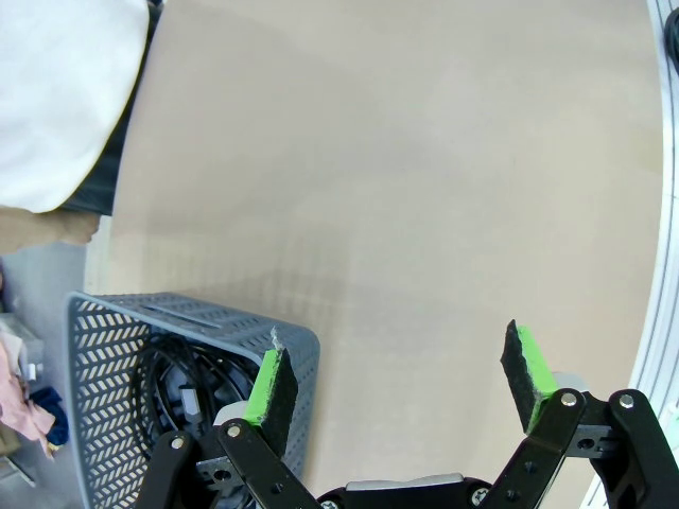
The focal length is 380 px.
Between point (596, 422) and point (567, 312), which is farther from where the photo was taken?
point (567, 312)

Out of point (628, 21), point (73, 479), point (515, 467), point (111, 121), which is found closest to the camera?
point (515, 467)

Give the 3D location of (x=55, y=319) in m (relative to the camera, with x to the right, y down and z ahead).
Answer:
(-1.579, 0.328, 1.702)

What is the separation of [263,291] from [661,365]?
411mm

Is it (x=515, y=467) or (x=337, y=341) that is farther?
(x=337, y=341)

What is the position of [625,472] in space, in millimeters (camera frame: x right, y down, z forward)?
(71, 53, 66)

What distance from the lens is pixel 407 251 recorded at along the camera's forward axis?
1.092ft

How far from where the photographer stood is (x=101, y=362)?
0.33 m

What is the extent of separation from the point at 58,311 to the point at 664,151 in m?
2.37

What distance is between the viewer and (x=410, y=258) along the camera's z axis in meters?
0.33

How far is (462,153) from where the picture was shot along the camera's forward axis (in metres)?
0.32

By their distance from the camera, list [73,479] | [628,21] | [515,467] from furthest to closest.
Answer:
[73,479] > [628,21] > [515,467]

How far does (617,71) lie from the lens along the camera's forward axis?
273mm

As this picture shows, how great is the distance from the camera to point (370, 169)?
34.0 centimetres

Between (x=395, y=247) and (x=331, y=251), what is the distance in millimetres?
58

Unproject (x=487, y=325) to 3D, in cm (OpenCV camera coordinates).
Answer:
(12.8, 5.6, 31.6)

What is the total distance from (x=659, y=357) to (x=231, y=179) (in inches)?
18.54

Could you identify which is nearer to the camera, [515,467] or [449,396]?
[515,467]

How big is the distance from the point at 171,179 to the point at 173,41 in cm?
18.5

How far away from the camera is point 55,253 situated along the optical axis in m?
1.68

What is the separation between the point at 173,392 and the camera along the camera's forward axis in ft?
1.30

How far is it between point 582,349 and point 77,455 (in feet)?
1.68

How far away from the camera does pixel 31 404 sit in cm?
161.7
